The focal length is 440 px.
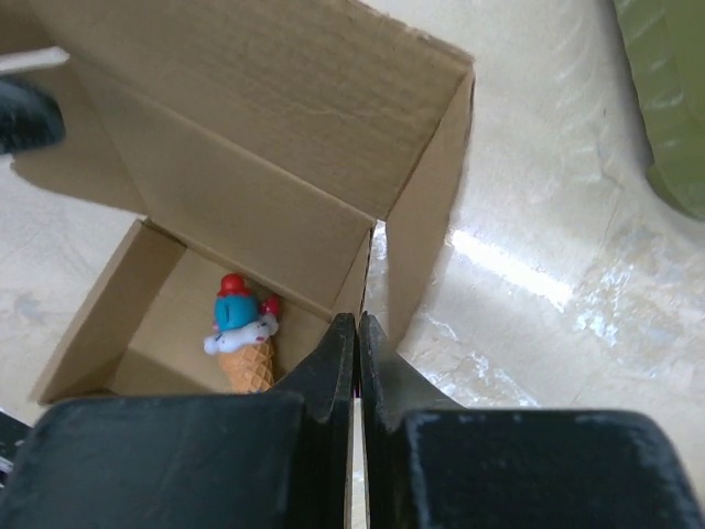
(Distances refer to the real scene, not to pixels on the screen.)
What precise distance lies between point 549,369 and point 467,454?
0.885 feet

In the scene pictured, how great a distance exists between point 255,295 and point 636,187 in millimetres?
241

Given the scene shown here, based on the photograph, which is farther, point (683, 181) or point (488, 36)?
point (488, 36)

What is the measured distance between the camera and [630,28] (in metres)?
0.231

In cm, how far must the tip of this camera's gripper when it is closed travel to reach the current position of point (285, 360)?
12.2

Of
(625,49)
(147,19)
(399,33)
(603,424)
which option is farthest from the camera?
(625,49)

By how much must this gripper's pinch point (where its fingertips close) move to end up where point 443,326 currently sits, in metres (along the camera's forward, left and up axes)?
(0.123, -0.053, -0.017)

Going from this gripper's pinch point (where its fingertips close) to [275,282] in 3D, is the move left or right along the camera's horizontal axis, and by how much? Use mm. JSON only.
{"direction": "left", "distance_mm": 40}

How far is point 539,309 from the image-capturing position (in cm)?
27.1

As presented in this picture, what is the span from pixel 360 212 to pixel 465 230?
0.160 meters

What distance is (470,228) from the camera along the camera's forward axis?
10.60 inches

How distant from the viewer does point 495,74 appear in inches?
10.42

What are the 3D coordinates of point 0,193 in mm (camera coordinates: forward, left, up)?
(274, 231, 50)

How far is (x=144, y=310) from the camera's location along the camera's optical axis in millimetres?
261

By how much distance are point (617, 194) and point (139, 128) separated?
0.264 m

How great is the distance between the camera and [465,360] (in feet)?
0.895

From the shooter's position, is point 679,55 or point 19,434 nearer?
point 679,55

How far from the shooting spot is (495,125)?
0.266 meters

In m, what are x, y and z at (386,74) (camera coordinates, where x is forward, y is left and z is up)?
(0.079, -0.005, 0.036)

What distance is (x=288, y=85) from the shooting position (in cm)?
9.2

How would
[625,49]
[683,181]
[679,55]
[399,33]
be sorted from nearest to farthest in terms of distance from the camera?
[399,33] → [679,55] → [683,181] → [625,49]

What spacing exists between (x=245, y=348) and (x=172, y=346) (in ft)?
0.202

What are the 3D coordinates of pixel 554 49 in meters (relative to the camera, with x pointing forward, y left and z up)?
(0.263, -0.119, 0.136)

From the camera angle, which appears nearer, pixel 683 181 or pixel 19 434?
pixel 683 181

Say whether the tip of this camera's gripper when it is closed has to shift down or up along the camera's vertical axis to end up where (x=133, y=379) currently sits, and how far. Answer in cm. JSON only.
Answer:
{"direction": "down", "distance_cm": 4.8}

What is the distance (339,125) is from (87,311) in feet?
0.653

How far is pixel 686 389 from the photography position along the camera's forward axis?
27.1 centimetres
